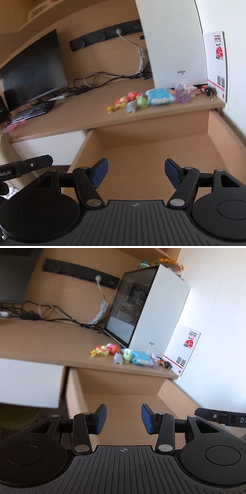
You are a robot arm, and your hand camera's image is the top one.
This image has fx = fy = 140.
Input: Estimate the distance between the camera and the white computer case at (173, 47). In mm, please. Spell it out.
Output: four hundred forty-six millimetres
Input: Checking: how far is the monitor at (33, 70) from my camera right now? In mm, please. Spell it out.
Output: eight hundred forty-eight millimetres
Input: Taking 410 millimetres as the threshold, is the keyboard at (31, 113) beyond it from the camera?
Output: yes
Input: What distance separates the point at (196, 67) from the camera? In mm, please. Spell it out.
Output: four hundred sixty millimetres
Input: need distance the keyboard at (31, 113) to the red-and-black doll keychain at (208, 90)
In mm, please. Spell it out.
Output: one thousand thirty-six millimetres
Input: What distance is the blue packet at (159, 97) from the camera at? In mm, please. Spell it out.
Output: four hundred thirty-eight millimetres
